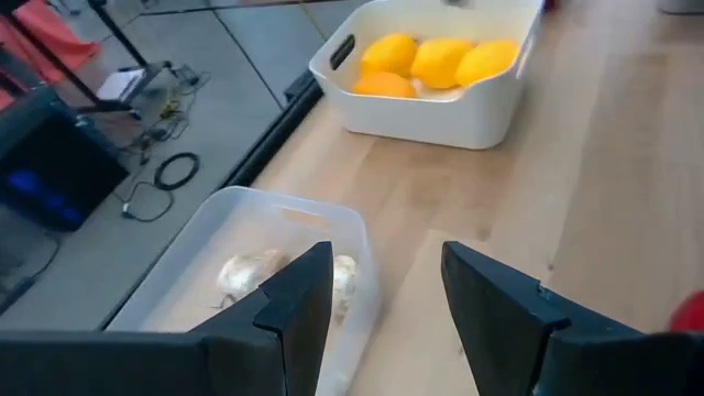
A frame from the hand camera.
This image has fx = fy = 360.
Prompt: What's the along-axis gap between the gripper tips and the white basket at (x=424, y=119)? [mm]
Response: 233 mm.

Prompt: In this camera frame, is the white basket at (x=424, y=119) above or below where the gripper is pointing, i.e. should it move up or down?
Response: Up.

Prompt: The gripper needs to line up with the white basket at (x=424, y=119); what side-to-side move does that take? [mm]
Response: Right: 51 mm.

